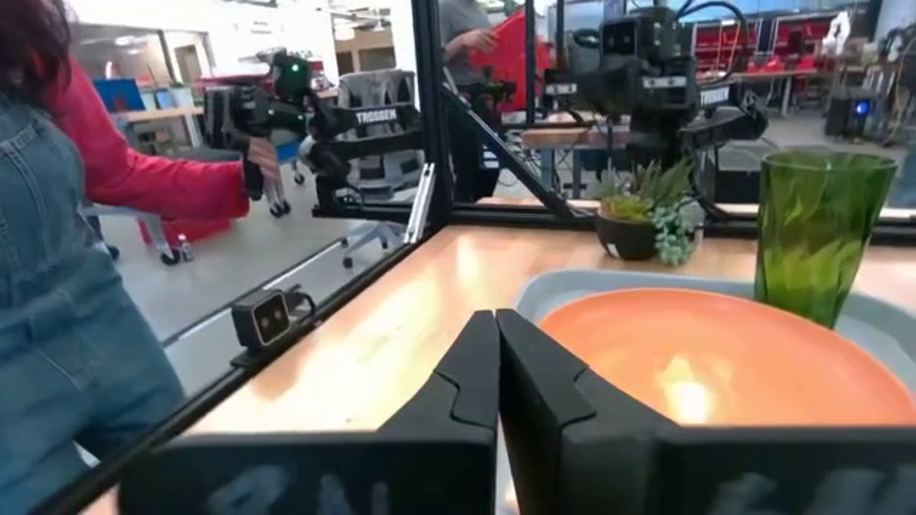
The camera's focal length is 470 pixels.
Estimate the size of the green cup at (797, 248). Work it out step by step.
Real span: about 14.4 cm
Endpoints: (776, 306), (834, 153)
Span in the image = sqrt((834 - 776)^2 + (306 - 153)^2) = 164 px
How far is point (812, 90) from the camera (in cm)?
455.3
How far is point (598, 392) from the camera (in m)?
0.068
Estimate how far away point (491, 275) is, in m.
0.613
